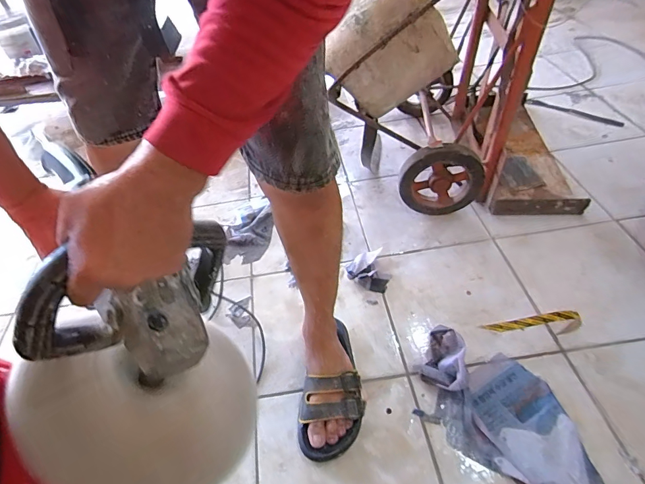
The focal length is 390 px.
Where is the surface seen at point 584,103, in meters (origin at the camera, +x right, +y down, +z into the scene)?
(0.884, -0.468, 1.381)

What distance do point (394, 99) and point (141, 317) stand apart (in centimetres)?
76.0

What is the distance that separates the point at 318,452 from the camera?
26.04 inches

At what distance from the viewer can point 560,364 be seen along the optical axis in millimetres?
769

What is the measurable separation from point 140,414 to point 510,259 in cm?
84.3

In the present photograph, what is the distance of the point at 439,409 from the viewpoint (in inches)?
28.32

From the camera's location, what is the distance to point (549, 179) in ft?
3.63

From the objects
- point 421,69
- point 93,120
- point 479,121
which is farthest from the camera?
point 479,121

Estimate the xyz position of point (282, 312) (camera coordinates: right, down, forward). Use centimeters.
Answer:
(-9.1, 15.8, 87.1)

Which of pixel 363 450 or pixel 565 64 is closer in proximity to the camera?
pixel 363 450

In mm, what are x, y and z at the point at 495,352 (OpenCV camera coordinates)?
(338, 217, 789)

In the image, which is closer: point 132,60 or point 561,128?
point 132,60

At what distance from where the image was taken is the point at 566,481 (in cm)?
62.7

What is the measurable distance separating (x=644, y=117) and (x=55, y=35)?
161.7cm

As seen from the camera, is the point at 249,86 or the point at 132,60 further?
the point at 132,60

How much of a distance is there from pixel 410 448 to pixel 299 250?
400mm

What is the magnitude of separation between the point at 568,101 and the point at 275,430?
1400 mm

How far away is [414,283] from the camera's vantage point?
2.959 feet

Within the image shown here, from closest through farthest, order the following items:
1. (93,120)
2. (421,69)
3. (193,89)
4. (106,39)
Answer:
1. (193,89)
2. (106,39)
3. (93,120)
4. (421,69)

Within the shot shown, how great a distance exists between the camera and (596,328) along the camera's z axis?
80.2 cm

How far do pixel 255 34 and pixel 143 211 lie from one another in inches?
6.13

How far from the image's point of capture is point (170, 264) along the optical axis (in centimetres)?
32.3

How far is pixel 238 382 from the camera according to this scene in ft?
1.53
